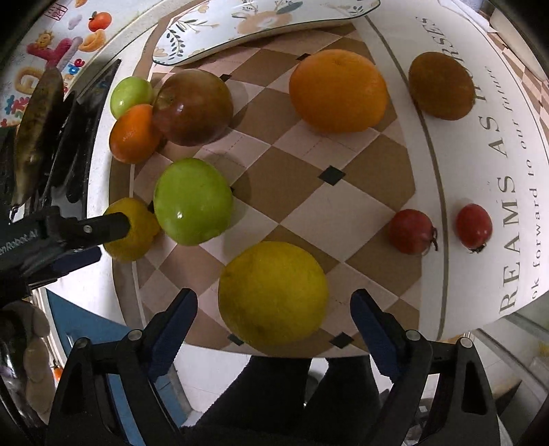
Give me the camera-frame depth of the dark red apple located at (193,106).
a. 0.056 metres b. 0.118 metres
b
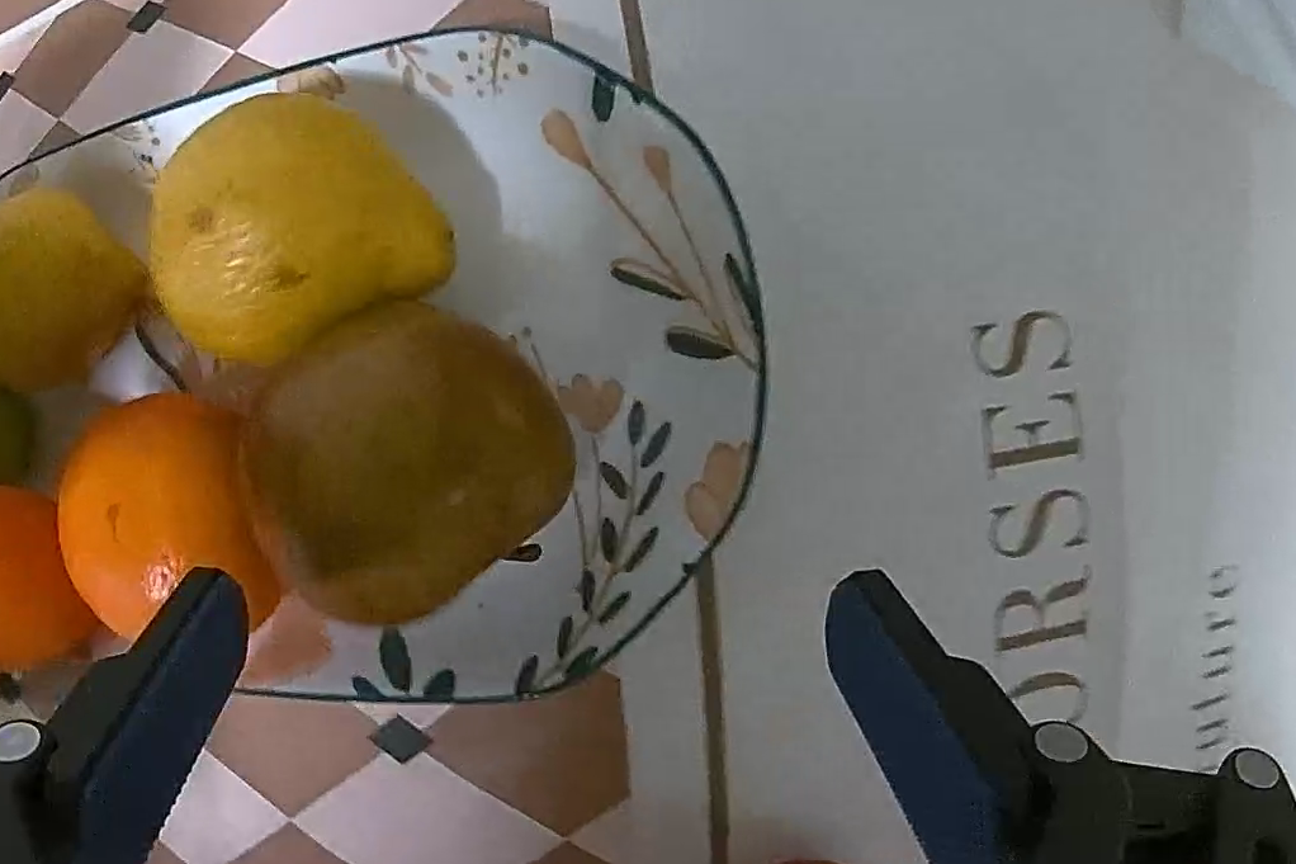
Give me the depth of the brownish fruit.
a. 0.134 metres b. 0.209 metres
a
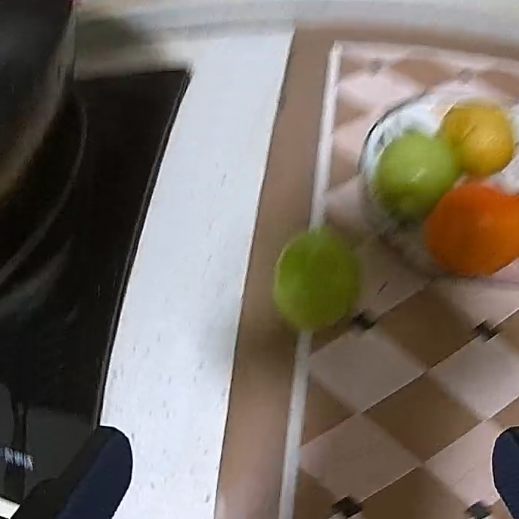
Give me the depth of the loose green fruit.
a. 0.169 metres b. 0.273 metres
b
